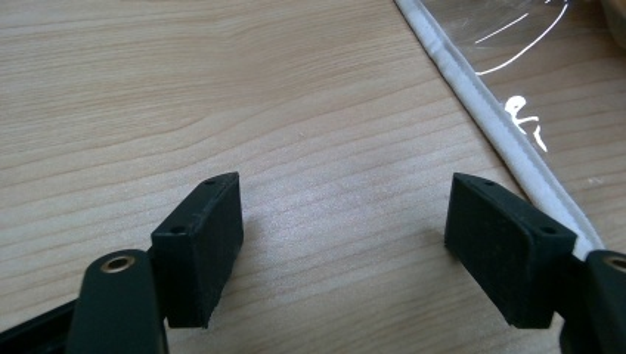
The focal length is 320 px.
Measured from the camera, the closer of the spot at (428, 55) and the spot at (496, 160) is the spot at (496, 160).
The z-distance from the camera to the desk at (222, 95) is 16.6 centimeters.
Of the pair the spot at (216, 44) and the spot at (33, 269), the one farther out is the spot at (216, 44).
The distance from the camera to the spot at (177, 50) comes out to 17.7 centimeters.
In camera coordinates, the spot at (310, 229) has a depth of 13.8 centimeters.
